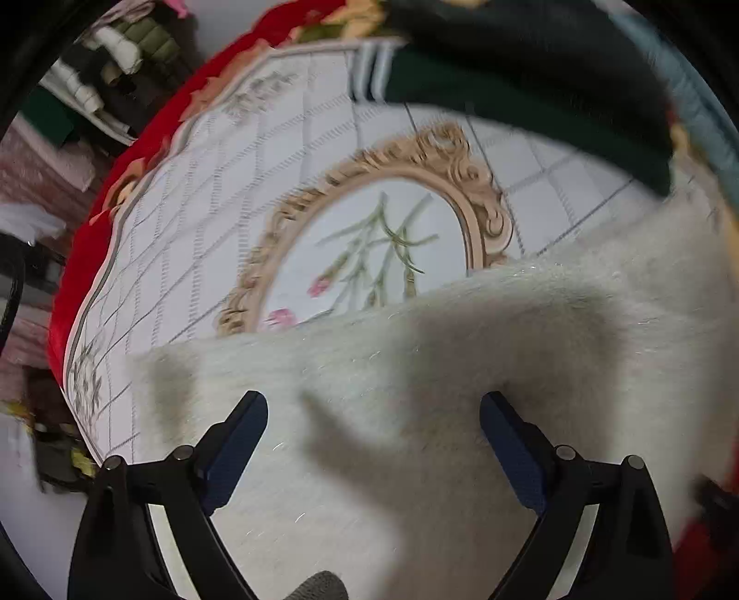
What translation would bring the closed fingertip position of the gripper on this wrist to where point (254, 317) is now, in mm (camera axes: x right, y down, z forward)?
(-91, -30, 76)

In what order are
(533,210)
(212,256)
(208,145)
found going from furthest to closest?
1. (208,145)
2. (212,256)
3. (533,210)

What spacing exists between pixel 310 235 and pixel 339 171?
71mm

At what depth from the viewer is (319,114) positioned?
26.8 centimetres

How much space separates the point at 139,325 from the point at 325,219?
9.02 inches

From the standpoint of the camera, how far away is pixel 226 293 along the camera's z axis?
8.60 inches

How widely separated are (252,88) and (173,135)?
0.541ft

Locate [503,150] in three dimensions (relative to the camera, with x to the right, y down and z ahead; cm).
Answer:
(11.9, -14.5, 20.3)

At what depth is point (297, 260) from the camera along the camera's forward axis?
0.21 meters

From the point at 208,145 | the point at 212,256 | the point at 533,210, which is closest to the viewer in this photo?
the point at 533,210

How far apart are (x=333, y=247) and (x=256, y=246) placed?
72mm

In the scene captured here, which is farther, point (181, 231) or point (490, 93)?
point (181, 231)

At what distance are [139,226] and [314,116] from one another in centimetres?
28.5

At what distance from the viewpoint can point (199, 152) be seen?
299 mm

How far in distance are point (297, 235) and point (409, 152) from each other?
0.12 metres

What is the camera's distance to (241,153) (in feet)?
0.90

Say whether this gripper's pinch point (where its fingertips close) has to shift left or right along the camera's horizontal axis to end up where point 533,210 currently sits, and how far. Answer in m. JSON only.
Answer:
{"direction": "right", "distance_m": 0.128}

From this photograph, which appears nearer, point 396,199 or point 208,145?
point 396,199

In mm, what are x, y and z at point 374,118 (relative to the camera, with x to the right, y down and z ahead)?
(3, -205, 248)

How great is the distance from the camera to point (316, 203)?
0.23 metres

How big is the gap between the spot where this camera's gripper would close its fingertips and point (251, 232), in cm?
18.2

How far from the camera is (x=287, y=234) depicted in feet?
0.73

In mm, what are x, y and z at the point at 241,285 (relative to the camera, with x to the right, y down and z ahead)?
(-109, -22, 218)

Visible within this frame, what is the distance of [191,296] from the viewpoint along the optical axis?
0.735 feet

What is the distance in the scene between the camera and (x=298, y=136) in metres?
0.26
